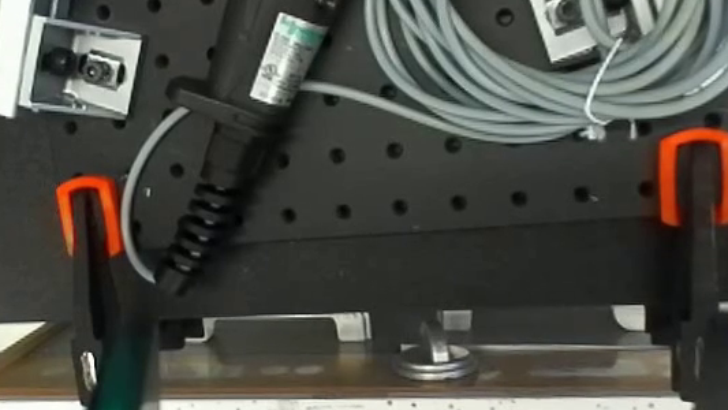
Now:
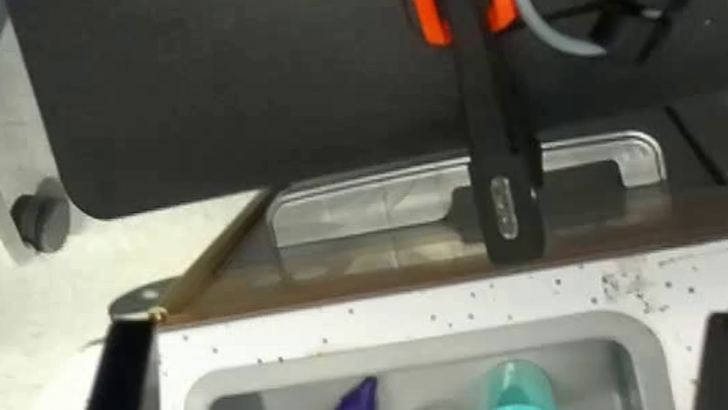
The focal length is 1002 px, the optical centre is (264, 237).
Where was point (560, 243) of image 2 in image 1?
[258, 379]
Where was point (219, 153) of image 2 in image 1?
out of view
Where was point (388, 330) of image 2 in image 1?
out of view
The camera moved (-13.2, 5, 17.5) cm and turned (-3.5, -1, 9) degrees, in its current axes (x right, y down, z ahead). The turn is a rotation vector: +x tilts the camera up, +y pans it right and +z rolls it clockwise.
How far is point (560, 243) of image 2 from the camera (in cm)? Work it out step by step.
In image 1: (258, 379)
Lens distortion: small
Without the rotation = (258, 379) rotated by (3.5, 1, -9) degrees = (293, 315)
Disparity in x = 293 − 560 = -267 px
Pixels from centre = 293 − 264 = 29 px
Depth = (focal length × move right − pixels from centre × move ahead) / disparity = (1002 × (-13.2) − 29 × 17.5) / (-267) = (-13226.4 − 507.5) / (-267) = -13733.9 / (-267) = 51.4 cm
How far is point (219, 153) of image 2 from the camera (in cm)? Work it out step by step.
In image 1: out of view, so can't triangulate
Estimated depth ≈ 33.7 cm
